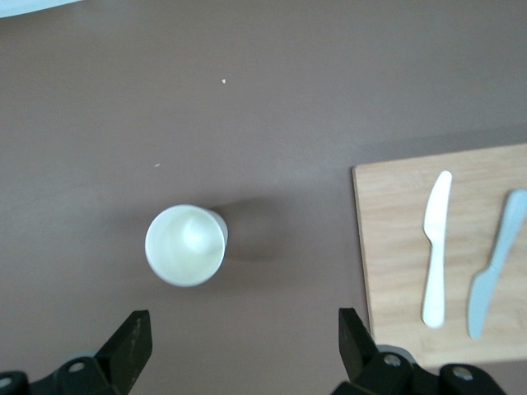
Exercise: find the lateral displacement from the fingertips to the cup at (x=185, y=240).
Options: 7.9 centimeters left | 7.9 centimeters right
7.9 centimeters left
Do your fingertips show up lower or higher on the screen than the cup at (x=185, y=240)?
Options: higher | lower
lower
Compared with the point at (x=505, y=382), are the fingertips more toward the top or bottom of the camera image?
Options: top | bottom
top
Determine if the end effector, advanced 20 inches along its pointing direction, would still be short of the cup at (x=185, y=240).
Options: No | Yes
No
